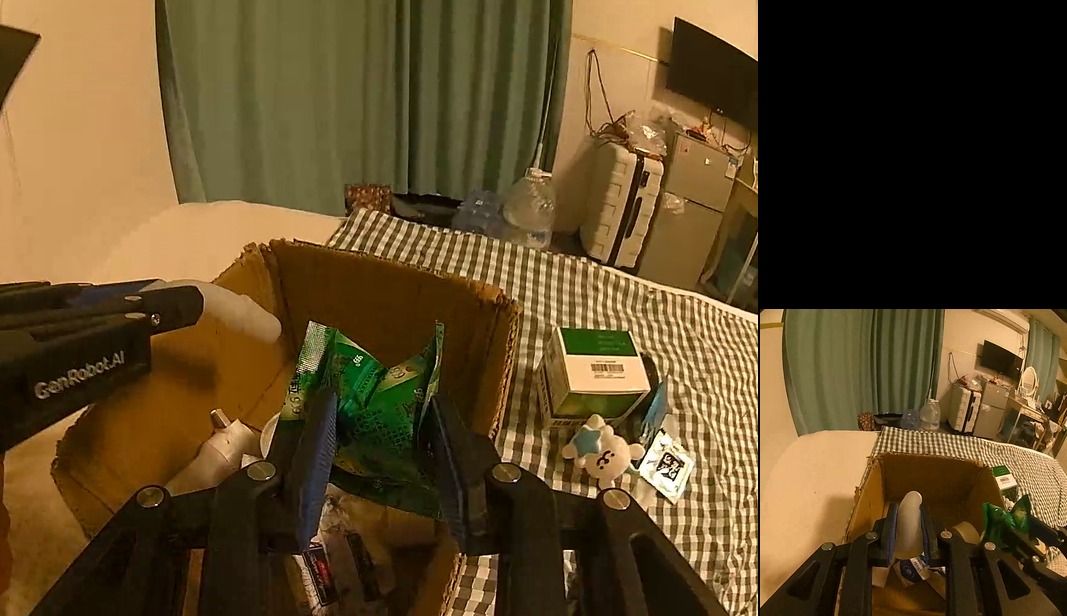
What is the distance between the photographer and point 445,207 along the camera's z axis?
2057 millimetres

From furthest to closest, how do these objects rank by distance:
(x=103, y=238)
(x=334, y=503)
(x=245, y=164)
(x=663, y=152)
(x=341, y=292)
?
(x=663, y=152) → (x=245, y=164) → (x=103, y=238) → (x=341, y=292) → (x=334, y=503)

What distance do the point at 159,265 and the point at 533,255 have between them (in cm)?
57.7

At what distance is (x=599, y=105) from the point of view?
146.9 cm

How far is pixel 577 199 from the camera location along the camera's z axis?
71.22 inches

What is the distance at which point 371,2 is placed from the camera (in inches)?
51.18

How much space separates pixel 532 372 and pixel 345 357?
12.20 inches

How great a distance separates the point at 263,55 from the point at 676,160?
1666mm

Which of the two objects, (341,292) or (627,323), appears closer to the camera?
(341,292)

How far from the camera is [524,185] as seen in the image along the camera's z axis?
1451 millimetres

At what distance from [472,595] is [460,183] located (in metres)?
2.12

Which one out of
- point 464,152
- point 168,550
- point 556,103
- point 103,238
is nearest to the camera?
point 168,550

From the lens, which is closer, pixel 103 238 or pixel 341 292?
pixel 341 292

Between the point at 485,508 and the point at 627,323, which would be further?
the point at 627,323

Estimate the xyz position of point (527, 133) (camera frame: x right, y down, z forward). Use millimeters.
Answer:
(800, -939, 1757)

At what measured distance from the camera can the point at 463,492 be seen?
0.231ft

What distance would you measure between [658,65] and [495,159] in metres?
1.13

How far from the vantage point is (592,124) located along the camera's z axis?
60.85 inches

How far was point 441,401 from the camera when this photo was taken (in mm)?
107

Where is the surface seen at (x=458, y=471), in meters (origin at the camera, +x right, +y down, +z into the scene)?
(0.018, 0.037, 0.077)

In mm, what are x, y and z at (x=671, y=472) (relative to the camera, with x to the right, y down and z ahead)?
(293, 166, 261)

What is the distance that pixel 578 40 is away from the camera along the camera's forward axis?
1.32 m

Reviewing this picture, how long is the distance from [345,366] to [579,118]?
204.5cm
